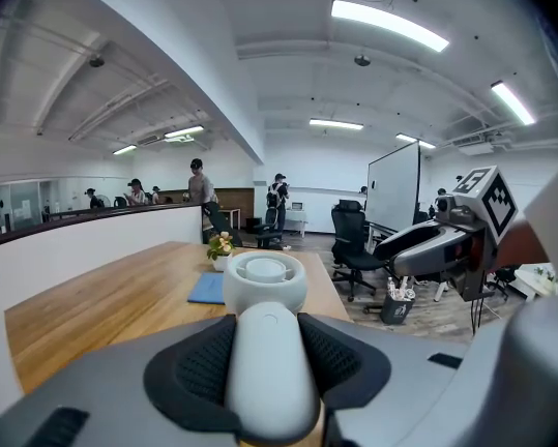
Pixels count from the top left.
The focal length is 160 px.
How much distance lies between the handle at (266,368) and pixel (358,118), point to point? Answer: 504 centimeters
the handle at (266,368) further from lens than pixel (155,242) Answer: no
Please report the distance between the lens and pixel (315,176). Answer: 456 centimeters
Depth estimate for pixel (370,299), please. Answer: 160 centimeters
Report the depth value at pixel (216,115). Answer: 176 centimeters
Is it pixel (358,118) or pixel (357,280) that's farther from the camera? Answer: pixel (358,118)
What depth does the camera see pixel (279,217) at? Answer: 365 centimeters
